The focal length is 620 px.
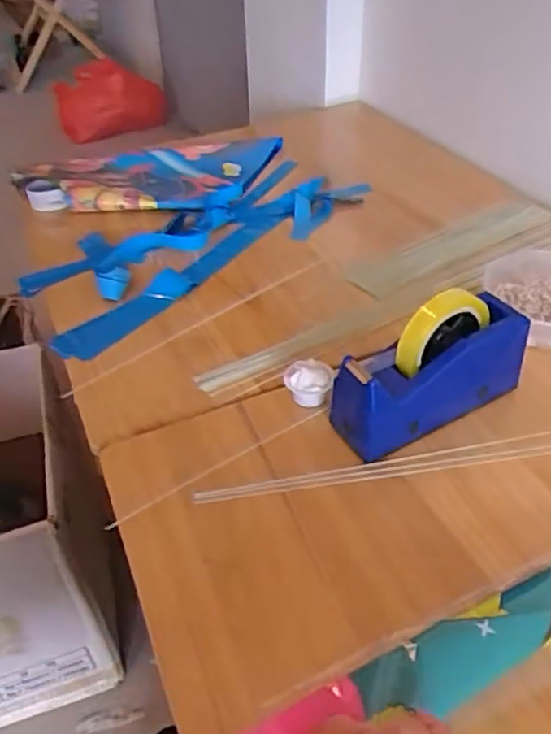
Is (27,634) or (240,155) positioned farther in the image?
(240,155)

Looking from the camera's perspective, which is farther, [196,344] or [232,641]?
[196,344]

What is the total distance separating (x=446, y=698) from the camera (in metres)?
0.40

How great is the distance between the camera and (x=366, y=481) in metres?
0.60

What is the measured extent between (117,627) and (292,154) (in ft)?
3.17

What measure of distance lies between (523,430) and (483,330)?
0.12 metres

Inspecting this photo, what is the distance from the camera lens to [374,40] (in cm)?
121.7

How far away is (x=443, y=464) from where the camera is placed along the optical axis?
60.7cm

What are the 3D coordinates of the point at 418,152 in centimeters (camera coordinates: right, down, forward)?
(28.3, -42.3, 120.8)

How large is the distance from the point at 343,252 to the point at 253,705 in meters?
0.64

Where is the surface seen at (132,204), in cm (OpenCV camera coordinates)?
(-24.8, -28.1, 106.7)

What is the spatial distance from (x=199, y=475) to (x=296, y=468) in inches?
3.74

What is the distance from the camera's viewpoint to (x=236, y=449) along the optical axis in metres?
0.64

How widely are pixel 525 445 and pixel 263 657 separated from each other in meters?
0.33

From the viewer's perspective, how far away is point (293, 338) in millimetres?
772

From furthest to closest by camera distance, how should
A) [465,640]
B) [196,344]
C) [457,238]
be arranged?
1. [457,238]
2. [196,344]
3. [465,640]

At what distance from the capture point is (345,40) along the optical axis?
127.3cm

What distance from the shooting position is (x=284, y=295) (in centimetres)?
85.5

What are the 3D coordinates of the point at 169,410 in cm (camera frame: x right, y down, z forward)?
(-11.7, 4.7, 68.8)

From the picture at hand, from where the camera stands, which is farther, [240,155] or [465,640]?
[240,155]

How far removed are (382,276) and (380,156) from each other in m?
0.45

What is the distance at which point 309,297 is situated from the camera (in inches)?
33.28

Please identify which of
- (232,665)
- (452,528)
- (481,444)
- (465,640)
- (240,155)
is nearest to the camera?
(465,640)
